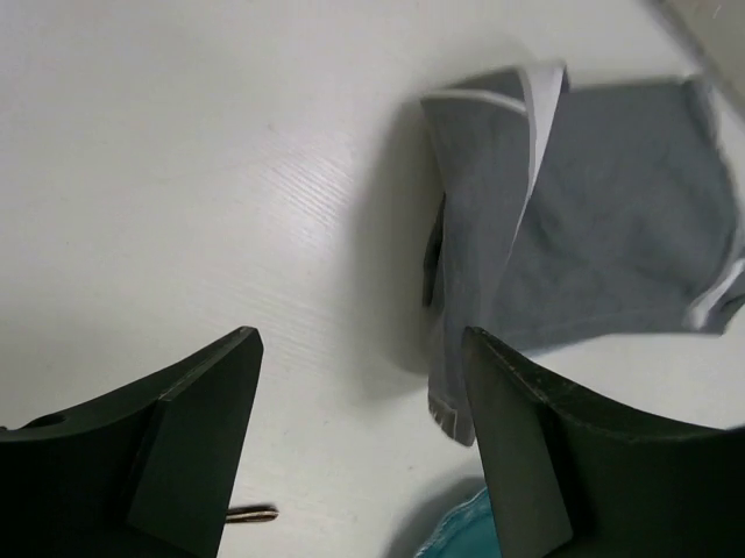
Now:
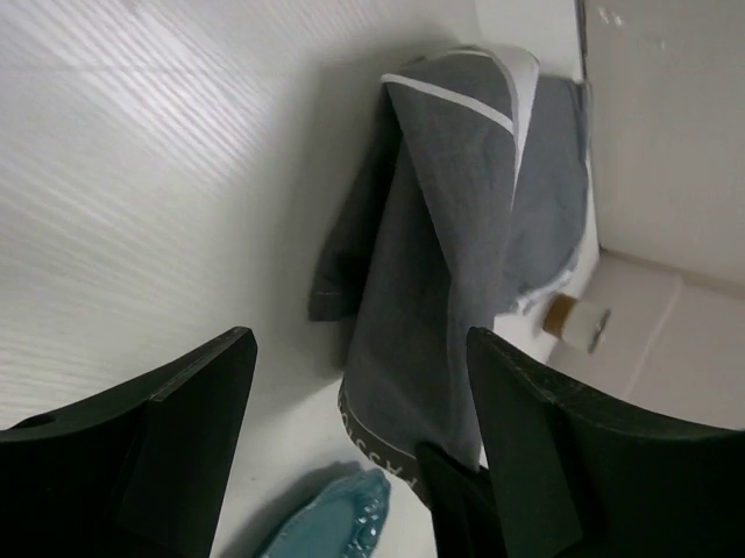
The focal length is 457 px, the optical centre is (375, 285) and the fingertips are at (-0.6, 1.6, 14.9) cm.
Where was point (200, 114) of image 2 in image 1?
[315, 176]
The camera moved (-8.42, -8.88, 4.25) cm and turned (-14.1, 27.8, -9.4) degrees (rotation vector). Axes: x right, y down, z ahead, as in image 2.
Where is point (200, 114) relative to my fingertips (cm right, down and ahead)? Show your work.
In image 1: (315, 176)
Lens distortion: small
Corrected for the turn = (315, 176) rotated by (14.1, -27.8, 9.4) degrees = (67, -29)
Parallax in y = -29 − 114 = -143 px
Pixels from centre = -29 − 285 = -314 px
Depth = (focal length × move down − pixels from centre × move ahead) ÷ parallax = (457 × (-8.88) − (-314) × 4.25) ÷ (-143) = (-4058.16 − (-1334.5)) ÷ (-143) = -2723.66 ÷ (-143) = 19.0 cm
Right of the camera = (x − centre x) × depth ÷ focal length = (200 − 375) × 19.0 ÷ 457 = -7.3 cm
Down from the camera = (y − centre y) × depth ÷ focal length = (114 − 285) × 19.0 ÷ 457 = -7.1 cm
From the fingertips = (right, down, depth) − fingertips = (-7.3, -7.1, 19.0) − (-0.6, 1.6, 14.9) = (-6.7, -8.7, 4.1) cm
Would closing now pinch that exact spot? no
